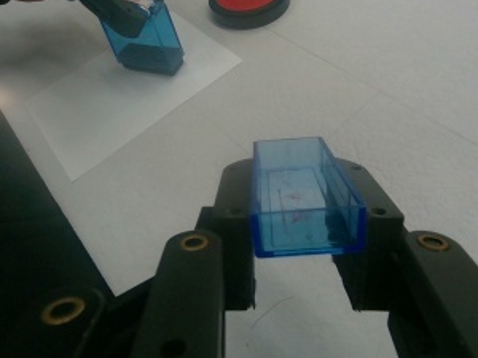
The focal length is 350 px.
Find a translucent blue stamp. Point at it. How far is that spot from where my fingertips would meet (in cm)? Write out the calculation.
Where the fingertips would meet: pixel (287, 188), depth ≈ 11.2 cm
Translucent blue stamp: pixel (306, 218), depth ≈ 7.5 cm
Forward = object depth − fingertip depth = 7.5 − 11.2 = -3.7 cm
Right of the fingertips ≈ 0.1 cm
Down from the fingertips ≈ 0.4 cm
Total distance = √(forward² + right² + down²) = √((-3.7)² + 0.1² + 0.4²) = 3.7 cm
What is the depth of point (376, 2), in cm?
27.5
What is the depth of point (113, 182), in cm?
22.1
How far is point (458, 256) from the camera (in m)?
0.07
